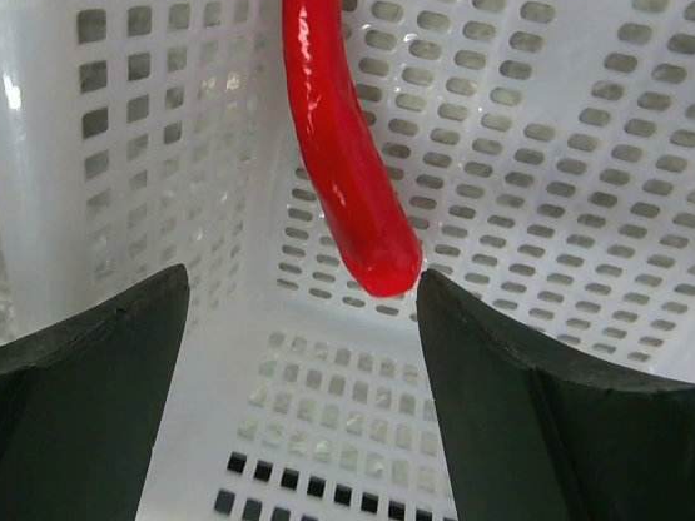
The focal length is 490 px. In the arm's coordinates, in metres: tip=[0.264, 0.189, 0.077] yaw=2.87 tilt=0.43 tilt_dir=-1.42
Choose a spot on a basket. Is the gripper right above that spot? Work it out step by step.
Basket: at (525, 54)
Going straight down, the gripper lands at: (320, 226)
Gap right in the picture ≈ 0.065 m
Gap up in the picture ≈ 0.058 m
Picture right, in the arm's axes = (cos(yaw), sin(yaw)) = (cos(2.87), sin(2.87)) = (-0.963, 0.268)
Picture up, in the arm's axes = (-sin(yaw), cos(yaw)) = (-0.268, -0.963)
Move = gap right * picture right + gap up * picture up = 0.065 * (-0.963, 0.268) + 0.058 * (-0.268, -0.963) = (-0.078, -0.038) m
Target = tip + move = (0.264, 0.189) + (-0.078, -0.038) = (0.186, 0.151) m
Length of the move = sqrt((-0.078)^2 + (-0.038)^2) = 0.087 m
Lined up (within 0.02 m)? 0.087 >= 0.02, so no
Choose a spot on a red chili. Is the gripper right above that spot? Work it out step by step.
Red chili: at (370, 226)
Going straight down, the gripper lands at: (320, 226)
Gap right in the picture ≈ 0.019 m
Gap up in the picture ≈ 0.004 m
Picture right, in the arm's axes = (cos(yaw), sin(yaw)) = (cos(2.87), sin(2.87)) = (-0.963, 0.268)
Picture up, in the arm's axes = (-sin(yaw), cos(yaw)) = (-0.268, -0.963)
Move = gap right * picture right + gap up * picture up = 0.019 * (-0.963, 0.268) + 0.004 * (-0.268, -0.963) = (-0.019, 0.001) m
Target = tip + move = (0.264, 0.189) + (-0.019, 0.001) = (0.245, 0.190) m
Length of the move = sqrt((-0.019)^2 + 0.001^2) = 0.019 m
Lined up (within 0.02 m)? 0.019 < 0.02, so yes
